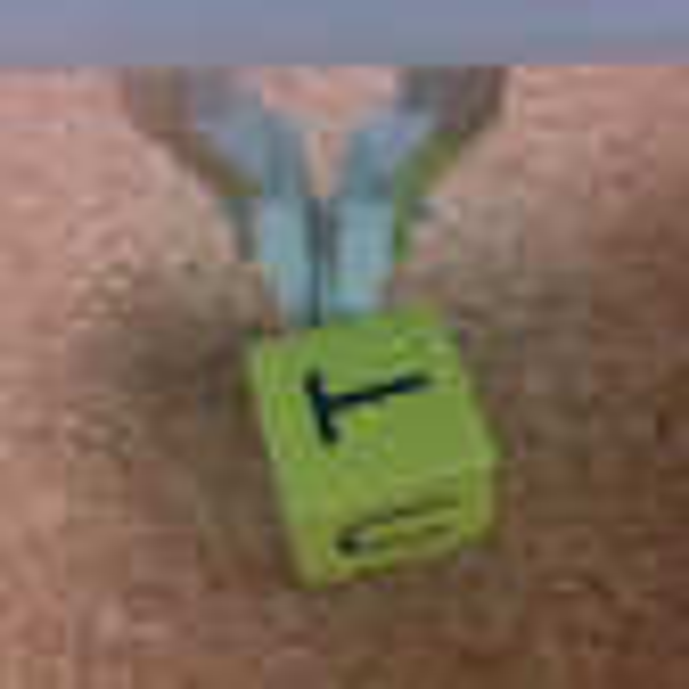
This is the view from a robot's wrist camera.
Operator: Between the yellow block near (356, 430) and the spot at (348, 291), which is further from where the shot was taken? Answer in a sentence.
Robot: The spot at (348, 291) is the more distant one.
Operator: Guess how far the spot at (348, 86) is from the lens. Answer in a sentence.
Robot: That's 9 inches.
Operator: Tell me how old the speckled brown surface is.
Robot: I can't tell the surface's age from a photo.
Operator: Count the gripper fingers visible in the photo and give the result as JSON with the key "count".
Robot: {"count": 2}
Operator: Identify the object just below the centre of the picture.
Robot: It is a yellow-green block with black markings on its faces.
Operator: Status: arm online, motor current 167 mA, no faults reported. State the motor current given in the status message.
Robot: 167 mA
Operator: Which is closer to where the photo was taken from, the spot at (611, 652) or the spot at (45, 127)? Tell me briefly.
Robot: The spot at (611, 652), I think.
